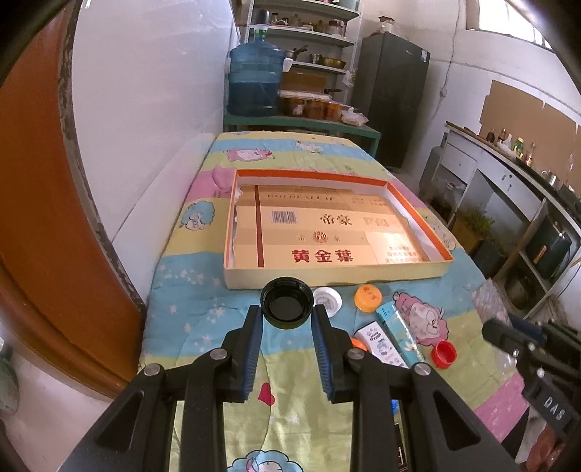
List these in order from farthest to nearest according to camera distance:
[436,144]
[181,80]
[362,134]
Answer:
1. [436,144]
2. [362,134]
3. [181,80]

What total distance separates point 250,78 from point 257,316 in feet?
3.565

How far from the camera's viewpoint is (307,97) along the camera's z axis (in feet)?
2.961

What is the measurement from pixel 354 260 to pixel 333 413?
0.181 metres

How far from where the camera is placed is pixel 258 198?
340 millimetres

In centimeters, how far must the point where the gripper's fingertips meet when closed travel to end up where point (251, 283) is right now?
8.9

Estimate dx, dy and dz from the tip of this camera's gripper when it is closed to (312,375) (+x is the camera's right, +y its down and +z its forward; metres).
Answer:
(0.021, 0.067, 0.035)

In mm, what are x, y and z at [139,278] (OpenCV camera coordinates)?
(-151, 25, 192)

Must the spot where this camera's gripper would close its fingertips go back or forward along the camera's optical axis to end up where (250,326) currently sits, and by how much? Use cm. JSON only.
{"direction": "back", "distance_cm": 3.2}

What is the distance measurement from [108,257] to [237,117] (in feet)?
3.166

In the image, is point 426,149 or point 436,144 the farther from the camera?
point 426,149

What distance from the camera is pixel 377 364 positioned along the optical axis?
0.069 m

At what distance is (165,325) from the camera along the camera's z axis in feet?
0.588

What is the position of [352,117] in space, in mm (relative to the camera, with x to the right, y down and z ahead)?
(339, -705, 967)

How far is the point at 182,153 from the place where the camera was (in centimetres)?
32.2

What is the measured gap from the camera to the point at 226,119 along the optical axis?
86.2 cm

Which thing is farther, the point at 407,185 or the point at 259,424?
the point at 407,185

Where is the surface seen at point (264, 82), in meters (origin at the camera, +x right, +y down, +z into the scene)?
(-0.105, -0.798, 0.814)

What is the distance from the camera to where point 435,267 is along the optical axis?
24.7 centimetres

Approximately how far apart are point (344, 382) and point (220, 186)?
1.215 ft

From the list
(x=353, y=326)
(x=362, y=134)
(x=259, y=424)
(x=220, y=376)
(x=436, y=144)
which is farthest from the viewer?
(x=436, y=144)

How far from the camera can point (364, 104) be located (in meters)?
1.665

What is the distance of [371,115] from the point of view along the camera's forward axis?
1.678 m

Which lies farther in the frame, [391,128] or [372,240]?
[391,128]

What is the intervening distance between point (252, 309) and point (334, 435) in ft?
0.410

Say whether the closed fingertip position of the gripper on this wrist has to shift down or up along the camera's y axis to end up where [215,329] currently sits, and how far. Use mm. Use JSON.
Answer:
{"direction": "down", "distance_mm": 33}

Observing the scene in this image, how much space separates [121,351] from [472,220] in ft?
5.340
